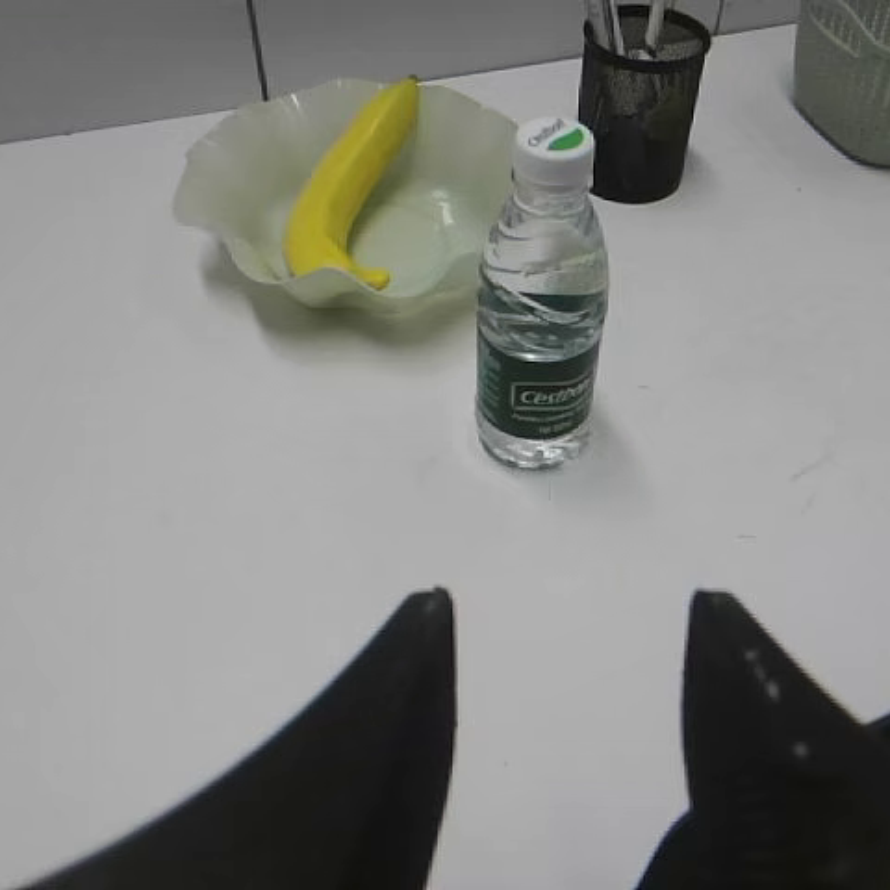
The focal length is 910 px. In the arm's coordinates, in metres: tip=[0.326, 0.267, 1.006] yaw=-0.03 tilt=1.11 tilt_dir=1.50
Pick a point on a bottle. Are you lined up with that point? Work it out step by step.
Bottle: pixel (544, 299)
Going straight down, the gripper lands: below the picture
Error right in the picture ≈ 0.005 m
Error up in the picture ≈ 0.230 m
Picture right, in the arm's axes = (cos(yaw), sin(yaw)) = (cos(-0.03), sin(-0.03)) = (1.000, -0.030)
Picture up, in the arm's axes = (-sin(yaw), cos(yaw)) = (0.030, 1.000)
Move = error right × picture right + error up × picture up = 0.005 × (1.000, -0.030) + 0.230 × (0.030, 1.000) = (0.012, 0.230) m
Target = tip + move = (0.326, 0.267) + (0.012, 0.230) = (0.338, 0.497) m
Distance to move = √(0.012² + 0.230²) = 0.230 m
Lined up (within 0.02 m)? 0.230 ≥ 0.02, so no
